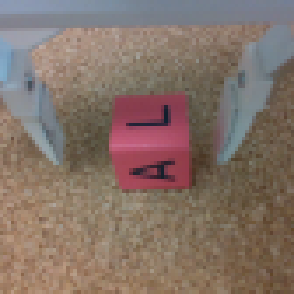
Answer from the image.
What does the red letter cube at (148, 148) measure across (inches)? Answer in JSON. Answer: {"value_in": 1.3}
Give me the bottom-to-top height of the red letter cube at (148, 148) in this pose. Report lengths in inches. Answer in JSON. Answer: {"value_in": 1.4}
